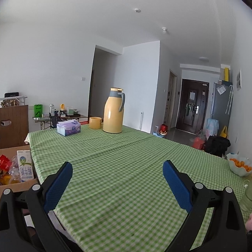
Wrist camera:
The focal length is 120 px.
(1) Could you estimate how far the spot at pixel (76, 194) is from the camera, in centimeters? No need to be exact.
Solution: 26
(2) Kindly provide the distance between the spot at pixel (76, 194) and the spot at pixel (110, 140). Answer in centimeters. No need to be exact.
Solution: 43
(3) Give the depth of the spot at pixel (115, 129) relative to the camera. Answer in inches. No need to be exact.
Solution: 32
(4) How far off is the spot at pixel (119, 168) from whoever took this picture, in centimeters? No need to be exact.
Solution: 41
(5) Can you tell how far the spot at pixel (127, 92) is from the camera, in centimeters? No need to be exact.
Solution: 348
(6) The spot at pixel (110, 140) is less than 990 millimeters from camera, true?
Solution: Yes
